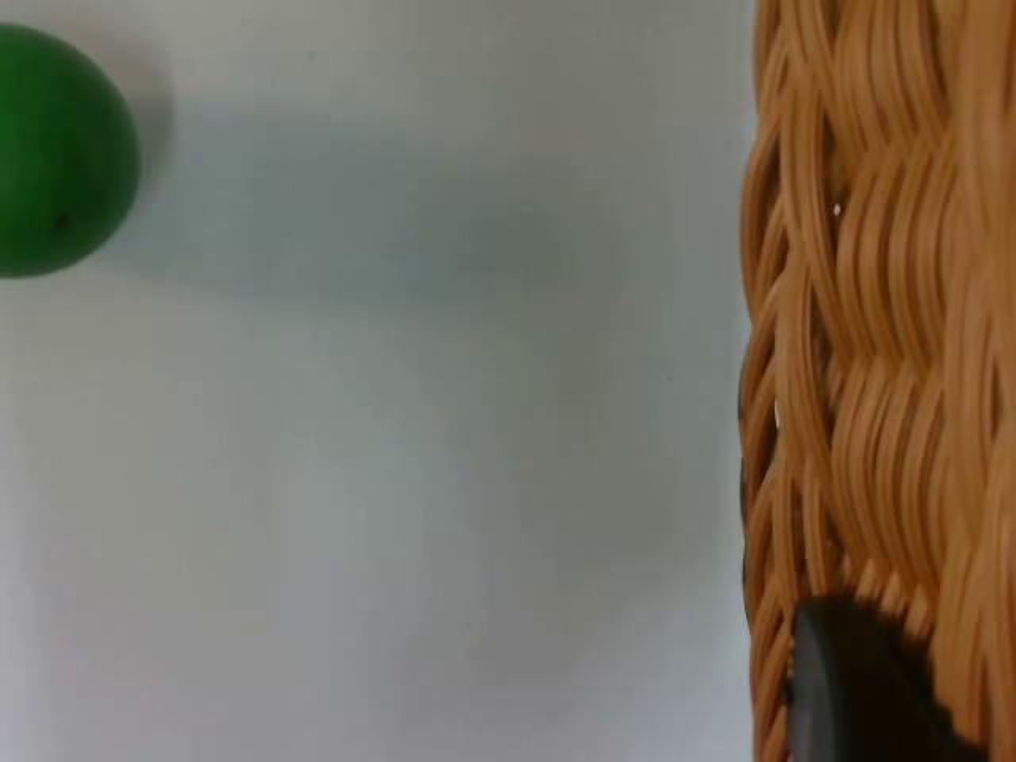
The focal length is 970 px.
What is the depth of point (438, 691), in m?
0.269
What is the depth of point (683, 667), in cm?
32.0
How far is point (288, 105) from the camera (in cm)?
22.7
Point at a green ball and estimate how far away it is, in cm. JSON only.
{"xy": [69, 135], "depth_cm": 17.0}
